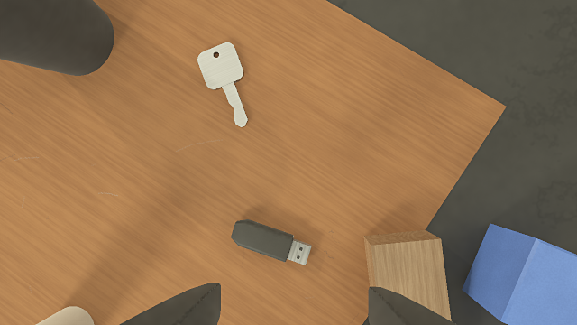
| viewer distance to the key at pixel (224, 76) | 18.2 cm |
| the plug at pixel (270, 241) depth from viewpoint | 17.2 cm |
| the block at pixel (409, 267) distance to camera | 15.5 cm |
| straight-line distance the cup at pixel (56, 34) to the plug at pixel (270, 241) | 15.9 cm |
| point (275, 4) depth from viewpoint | 18.4 cm |
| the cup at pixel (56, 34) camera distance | 14.9 cm |
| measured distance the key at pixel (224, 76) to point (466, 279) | 19.3 cm |
